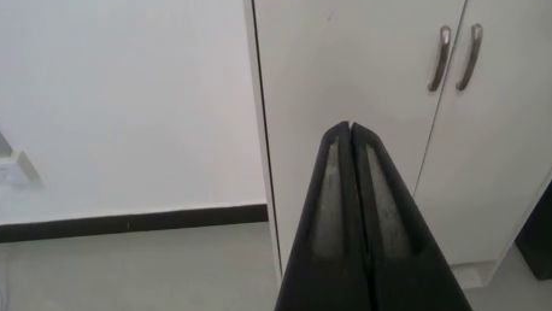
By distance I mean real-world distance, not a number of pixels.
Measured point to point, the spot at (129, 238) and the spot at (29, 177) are 25.6 centimetres apart.
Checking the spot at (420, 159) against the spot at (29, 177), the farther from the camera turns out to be the spot at (29, 177).
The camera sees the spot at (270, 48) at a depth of 40.1 centimetres.
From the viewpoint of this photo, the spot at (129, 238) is 100.9 centimetres away.
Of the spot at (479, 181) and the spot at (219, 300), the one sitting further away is the spot at (219, 300).
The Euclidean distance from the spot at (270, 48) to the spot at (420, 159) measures 27.8 centimetres.
